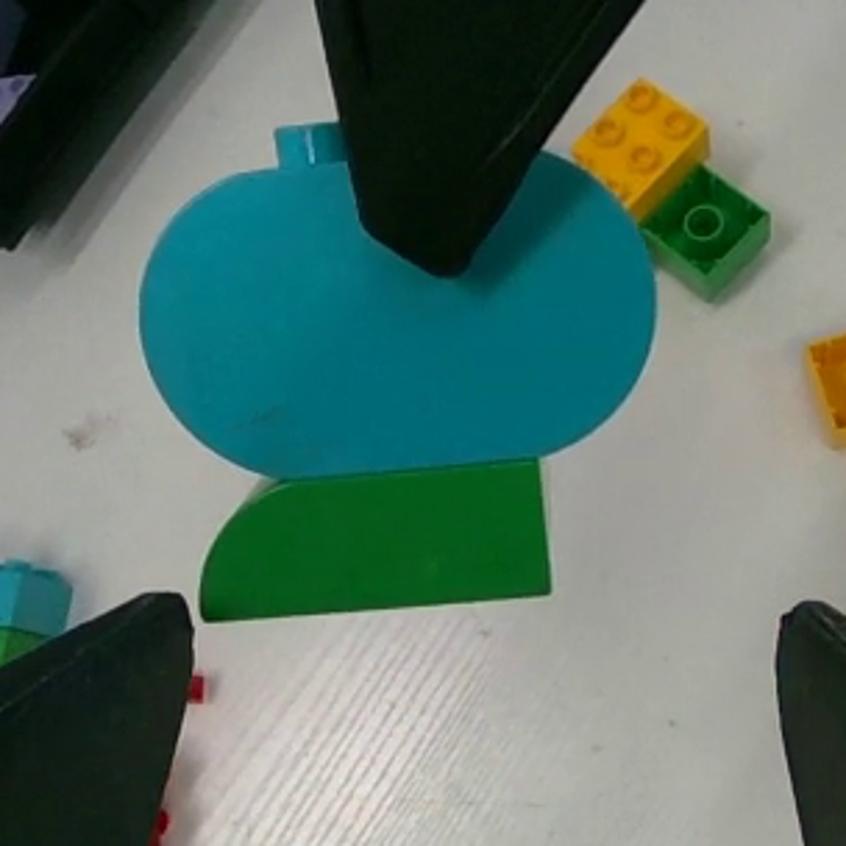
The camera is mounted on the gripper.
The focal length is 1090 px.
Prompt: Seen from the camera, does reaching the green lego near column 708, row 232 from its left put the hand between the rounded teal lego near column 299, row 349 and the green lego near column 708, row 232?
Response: yes

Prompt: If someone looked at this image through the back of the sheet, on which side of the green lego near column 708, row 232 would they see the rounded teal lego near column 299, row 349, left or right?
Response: right

